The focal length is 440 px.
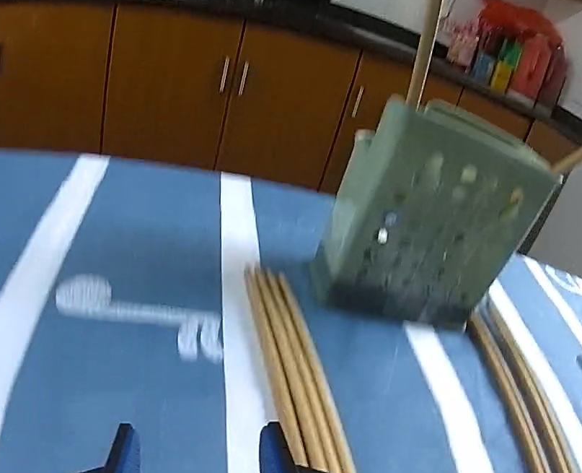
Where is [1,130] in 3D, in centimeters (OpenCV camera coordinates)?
(-90.0, -39.4, 119.1)

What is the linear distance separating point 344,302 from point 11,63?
1.313 m

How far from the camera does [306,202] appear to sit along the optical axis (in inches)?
16.55

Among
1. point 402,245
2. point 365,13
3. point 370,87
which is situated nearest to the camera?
point 402,245

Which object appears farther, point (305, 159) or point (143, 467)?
point (305, 159)

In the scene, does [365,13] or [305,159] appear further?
[365,13]

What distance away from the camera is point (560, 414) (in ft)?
0.937

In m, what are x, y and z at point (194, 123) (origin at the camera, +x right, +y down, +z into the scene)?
(-0.293, -0.367, 1.370)

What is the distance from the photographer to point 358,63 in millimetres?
1373

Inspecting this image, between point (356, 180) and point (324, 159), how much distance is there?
129.0 centimetres

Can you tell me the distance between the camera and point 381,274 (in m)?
0.289

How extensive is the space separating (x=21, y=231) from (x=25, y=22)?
1162mm

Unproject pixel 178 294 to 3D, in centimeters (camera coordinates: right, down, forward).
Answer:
(-6.8, 3.4, 26.0)

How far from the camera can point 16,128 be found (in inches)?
47.60

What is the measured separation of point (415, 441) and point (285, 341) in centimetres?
9.4

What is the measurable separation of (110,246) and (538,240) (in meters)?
2.118

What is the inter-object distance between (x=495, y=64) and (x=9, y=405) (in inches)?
86.12

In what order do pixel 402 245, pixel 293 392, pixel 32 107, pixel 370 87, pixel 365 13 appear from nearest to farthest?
pixel 293 392 → pixel 402 245 → pixel 32 107 → pixel 370 87 → pixel 365 13

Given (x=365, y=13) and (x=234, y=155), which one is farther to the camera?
(x=365, y=13)

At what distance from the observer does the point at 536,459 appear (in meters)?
0.229

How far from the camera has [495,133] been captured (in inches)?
11.77

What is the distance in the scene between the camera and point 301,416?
205mm

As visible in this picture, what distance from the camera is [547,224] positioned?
1888 millimetres
